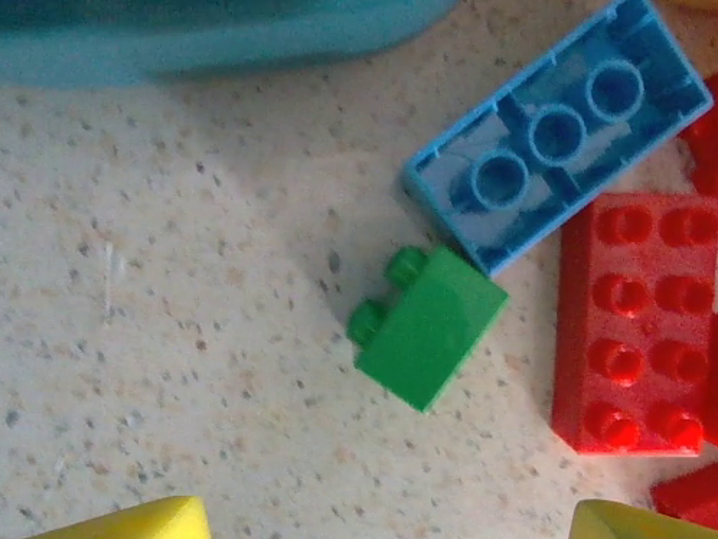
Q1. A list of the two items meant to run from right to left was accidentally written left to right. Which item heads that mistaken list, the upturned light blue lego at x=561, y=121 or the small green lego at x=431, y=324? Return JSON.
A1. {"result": "the small green lego"}

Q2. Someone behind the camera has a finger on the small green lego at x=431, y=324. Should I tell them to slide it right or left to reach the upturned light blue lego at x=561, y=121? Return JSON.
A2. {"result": "right"}

